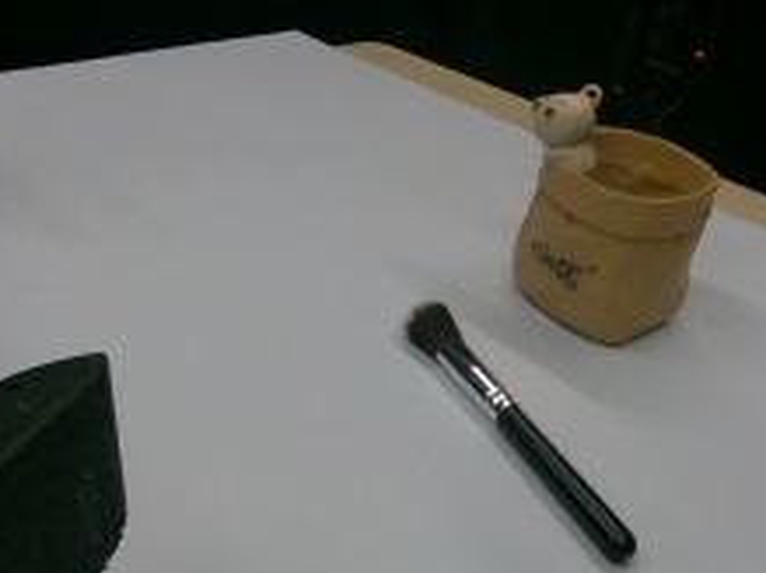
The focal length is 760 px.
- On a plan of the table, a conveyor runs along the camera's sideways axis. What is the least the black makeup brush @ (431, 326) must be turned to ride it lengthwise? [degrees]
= 62
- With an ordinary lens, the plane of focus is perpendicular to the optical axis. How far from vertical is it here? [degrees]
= 33
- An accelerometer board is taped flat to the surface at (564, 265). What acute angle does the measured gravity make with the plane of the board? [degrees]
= 0
